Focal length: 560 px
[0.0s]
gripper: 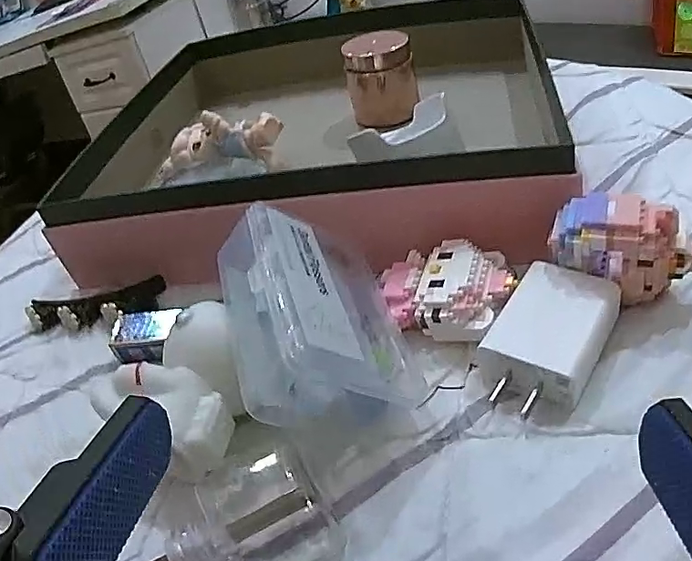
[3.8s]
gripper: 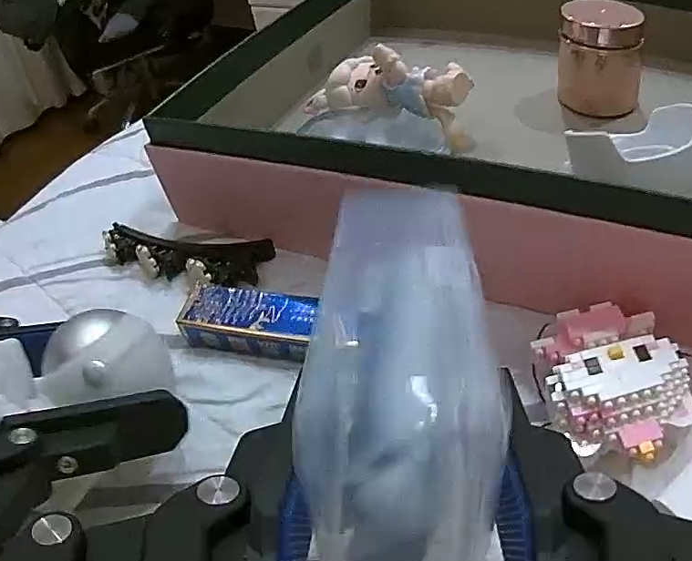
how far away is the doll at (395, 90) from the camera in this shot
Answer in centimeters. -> 25.1 centimetres
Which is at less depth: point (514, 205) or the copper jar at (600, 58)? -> point (514, 205)
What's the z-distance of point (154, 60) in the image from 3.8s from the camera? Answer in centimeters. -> 189.8 centimetres
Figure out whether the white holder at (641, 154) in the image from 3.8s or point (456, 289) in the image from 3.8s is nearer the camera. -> point (456, 289) in the image from 3.8s
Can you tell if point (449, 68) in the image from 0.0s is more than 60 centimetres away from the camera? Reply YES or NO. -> NO
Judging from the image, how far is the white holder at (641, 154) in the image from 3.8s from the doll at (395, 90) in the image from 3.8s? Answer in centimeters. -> 12.6 centimetres
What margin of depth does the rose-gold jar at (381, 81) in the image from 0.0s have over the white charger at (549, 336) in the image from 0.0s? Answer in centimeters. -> 15.3 centimetres
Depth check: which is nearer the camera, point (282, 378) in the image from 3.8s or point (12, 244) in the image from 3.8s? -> point (282, 378) in the image from 3.8s
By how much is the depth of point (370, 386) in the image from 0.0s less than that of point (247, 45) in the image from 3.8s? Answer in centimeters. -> 10.4 centimetres
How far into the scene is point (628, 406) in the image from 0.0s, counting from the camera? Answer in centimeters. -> 18.0 centimetres
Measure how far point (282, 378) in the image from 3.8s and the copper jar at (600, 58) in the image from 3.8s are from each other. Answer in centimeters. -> 21.2 centimetres
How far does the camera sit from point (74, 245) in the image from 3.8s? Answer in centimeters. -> 27.3 centimetres
